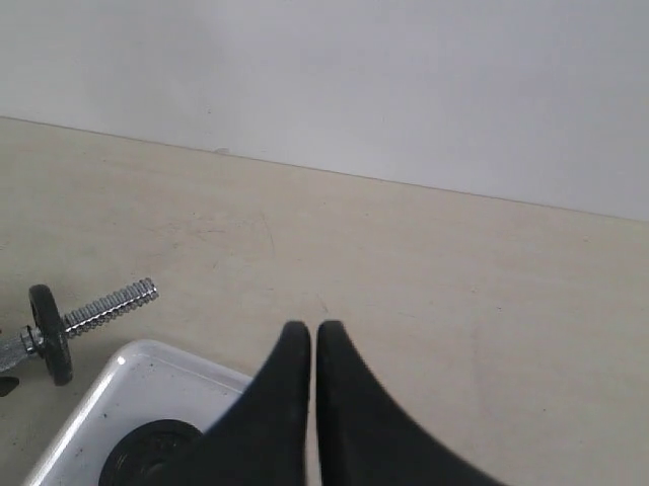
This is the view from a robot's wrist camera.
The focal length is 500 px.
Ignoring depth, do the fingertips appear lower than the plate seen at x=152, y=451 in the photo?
nope

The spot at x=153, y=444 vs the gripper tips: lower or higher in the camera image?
lower

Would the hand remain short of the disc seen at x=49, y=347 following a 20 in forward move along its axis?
nope

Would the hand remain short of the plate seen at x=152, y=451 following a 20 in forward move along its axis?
nope

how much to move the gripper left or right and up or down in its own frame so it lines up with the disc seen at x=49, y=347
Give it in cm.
left: 20.9 cm and down: 15.7 cm

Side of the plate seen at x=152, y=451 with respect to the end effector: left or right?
left

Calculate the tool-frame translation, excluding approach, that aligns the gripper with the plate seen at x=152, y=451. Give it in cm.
left: 13.9 cm and down: 25.5 cm

